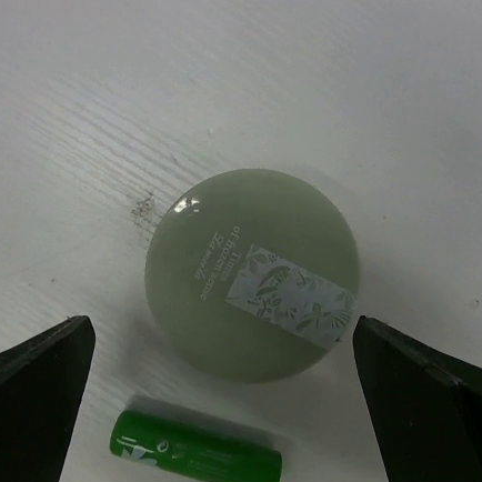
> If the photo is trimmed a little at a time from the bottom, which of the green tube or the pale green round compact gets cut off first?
the green tube
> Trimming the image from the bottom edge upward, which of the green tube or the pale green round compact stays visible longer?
the pale green round compact
